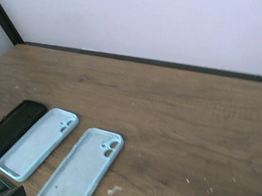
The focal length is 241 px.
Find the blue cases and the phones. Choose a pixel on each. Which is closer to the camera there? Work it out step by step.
Blue cases: pixel (38, 142), depth ≈ 44.1 cm
Phones: pixel (79, 174), depth ≈ 37.3 cm
Depths: 37.3 < 44.1
Answer: phones
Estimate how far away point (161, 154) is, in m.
0.37
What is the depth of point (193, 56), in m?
0.51
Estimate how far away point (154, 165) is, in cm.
35.7
